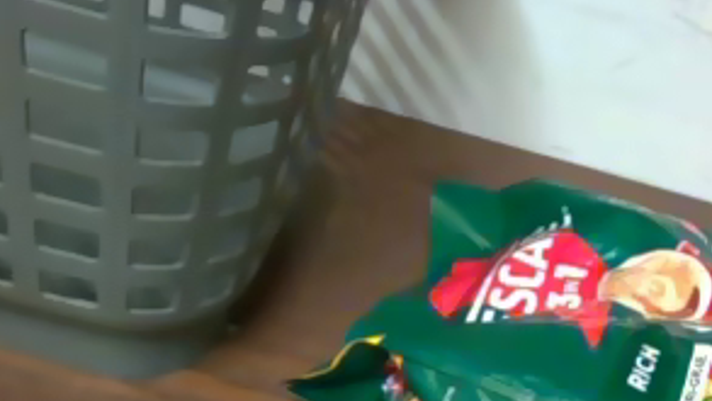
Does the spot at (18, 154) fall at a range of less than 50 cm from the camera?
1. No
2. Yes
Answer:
2.
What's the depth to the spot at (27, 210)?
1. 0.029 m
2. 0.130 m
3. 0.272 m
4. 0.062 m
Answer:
3.
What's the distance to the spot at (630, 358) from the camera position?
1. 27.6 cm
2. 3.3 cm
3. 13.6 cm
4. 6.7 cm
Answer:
1.
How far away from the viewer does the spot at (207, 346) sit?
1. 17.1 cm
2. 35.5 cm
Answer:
2.
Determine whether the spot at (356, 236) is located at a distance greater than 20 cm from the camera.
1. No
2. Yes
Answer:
2.
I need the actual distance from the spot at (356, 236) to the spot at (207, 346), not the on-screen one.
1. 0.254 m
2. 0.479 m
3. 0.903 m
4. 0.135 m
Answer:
4.
